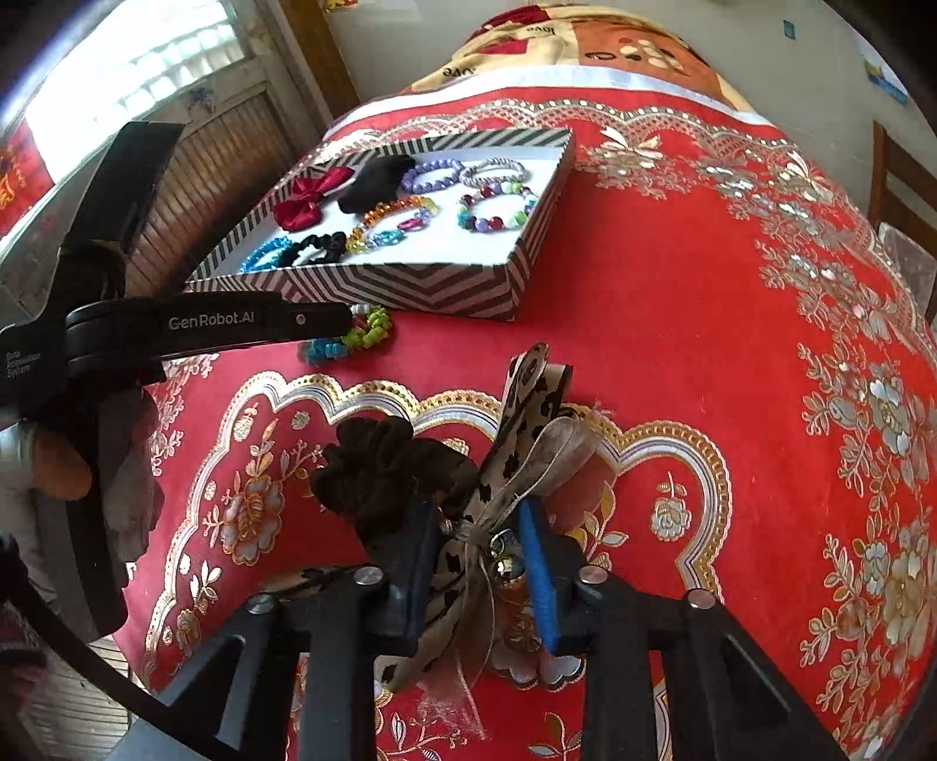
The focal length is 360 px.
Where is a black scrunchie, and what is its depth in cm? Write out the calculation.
Position in the image: (379, 466)
Endpoints: (359, 536), (418, 438)
Size in pixels = √((418 − 359)² + (536 − 438)²) = 114 px
True size ≈ 4.1 cm
Distance = focal length × true size ÷ size in pixels = 360 × 4.1 ÷ 114 = 12.9 cm
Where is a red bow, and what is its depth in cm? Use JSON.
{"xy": [300, 212], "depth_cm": 30.7}
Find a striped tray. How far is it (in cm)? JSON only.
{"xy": [489, 291], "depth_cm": 16.2}
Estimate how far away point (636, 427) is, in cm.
13.9
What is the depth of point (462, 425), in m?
0.157
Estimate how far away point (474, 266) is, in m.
0.152
